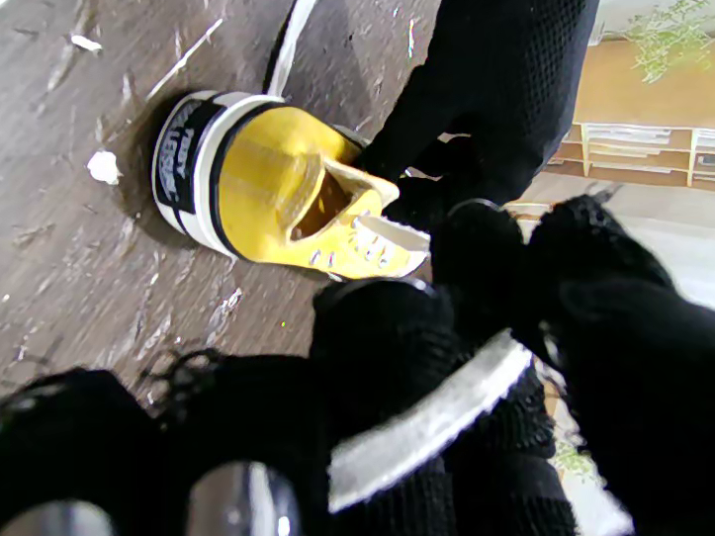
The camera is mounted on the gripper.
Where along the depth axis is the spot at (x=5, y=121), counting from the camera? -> 6.2 in
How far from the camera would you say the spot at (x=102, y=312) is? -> 8.3 in
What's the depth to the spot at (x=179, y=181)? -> 8.3 in
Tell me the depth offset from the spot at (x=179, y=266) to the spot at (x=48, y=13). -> -3.4 in
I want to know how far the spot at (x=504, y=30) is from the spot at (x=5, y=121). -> 6.6 in
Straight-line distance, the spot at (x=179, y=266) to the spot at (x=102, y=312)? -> 1.9 in
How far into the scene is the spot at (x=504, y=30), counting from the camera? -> 7.8 in
